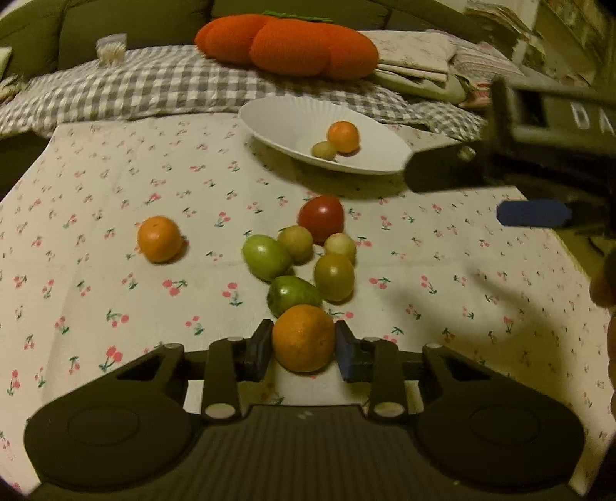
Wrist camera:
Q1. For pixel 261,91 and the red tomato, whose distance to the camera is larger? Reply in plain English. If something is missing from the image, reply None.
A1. For pixel 261,91 versus the red tomato, the deeper object is pixel 261,91.

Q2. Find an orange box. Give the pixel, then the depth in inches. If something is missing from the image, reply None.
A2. None

